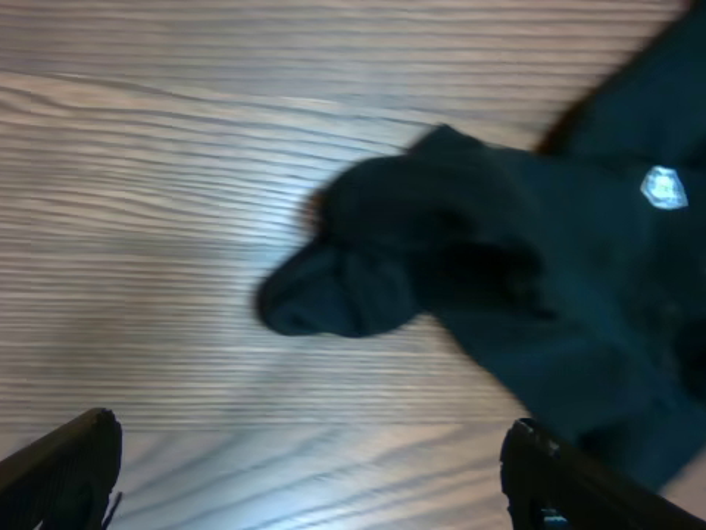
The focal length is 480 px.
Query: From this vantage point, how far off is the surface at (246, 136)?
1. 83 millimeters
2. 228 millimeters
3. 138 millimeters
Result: 2
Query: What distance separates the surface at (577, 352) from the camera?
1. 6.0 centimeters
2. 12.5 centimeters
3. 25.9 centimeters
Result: 3
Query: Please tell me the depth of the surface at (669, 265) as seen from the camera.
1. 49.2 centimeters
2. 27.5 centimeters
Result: 2
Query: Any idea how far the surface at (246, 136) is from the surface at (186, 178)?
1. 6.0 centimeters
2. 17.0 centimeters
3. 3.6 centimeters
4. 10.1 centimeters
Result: 3
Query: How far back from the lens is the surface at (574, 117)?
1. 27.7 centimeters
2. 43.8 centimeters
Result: 1
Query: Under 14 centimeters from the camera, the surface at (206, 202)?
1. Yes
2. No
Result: 2
